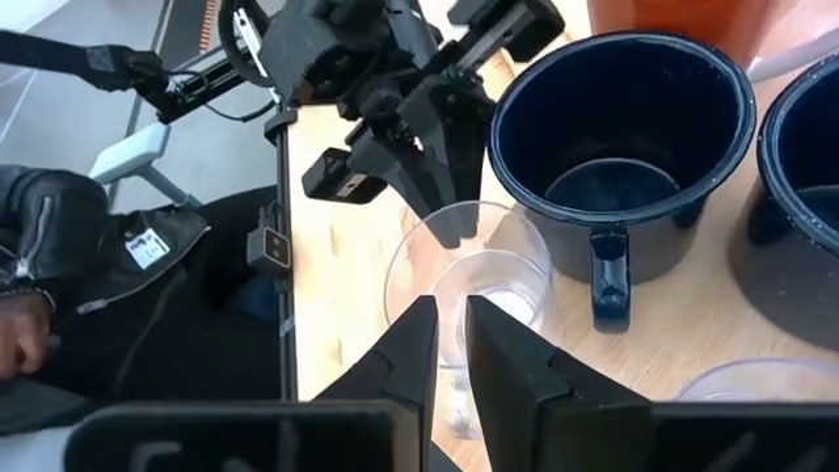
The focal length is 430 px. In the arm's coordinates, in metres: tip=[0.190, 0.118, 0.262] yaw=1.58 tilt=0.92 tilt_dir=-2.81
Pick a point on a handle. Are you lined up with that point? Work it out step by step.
Handle: pixel (610, 241)
Where the gripper would land if lowered vertically: (537, 390)
Offset right in the image ≈ 0.045 m
Offset up in the image ≈ 0.047 m
Image right, in the arm's axes = (cos(yaw), sin(yaw)) = (cos(1.58), sin(1.58)) = (-0.009, 1.000)
Image up, in the arm's axes = (-sin(yaw), cos(yaw)) = (-1.000, -0.009)
Move = offset right · image right + offset up · image up = 0.045 · (-0.009, 1.000) + 0.047 · (-1.000, -0.009) = (-0.047, 0.045) m
New position = tip + move = (0.190, 0.118) + (-0.047, 0.045) = (0.143, 0.163) m
Distance to move = √((-0.047)² + 0.045²) = 0.065 m
Lined up (within 0.02 m)? 0.065 ≥ 0.02, so no
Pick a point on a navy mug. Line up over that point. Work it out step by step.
Navy mug: pixel (622, 131)
Where the gripper would land if lowered vertically: (537, 390)
Offset right in the image ≈ 0.068 m
Offset up in the image ≈ 0.130 m
Image right, in the arm's axes = (cos(yaw), sin(yaw)) = (cos(1.58), sin(1.58)) = (-0.009, 1.000)
Image up, in the arm's axes = (-sin(yaw), cos(yaw)) = (-1.000, -0.009)
Move = offset right · image right + offset up · image up = 0.068 · (-0.009, 1.000) + 0.130 · (-1.000, -0.009) = (-0.131, 0.067) m
New position = tip + move = (0.190, 0.118) + (-0.131, 0.067) = (0.059, 0.185) m
Distance to move = √((-0.131)² + 0.067²) = 0.147 m
Lined up before the move (within 0.02 m)? 0.147 ≥ 0.02, so no
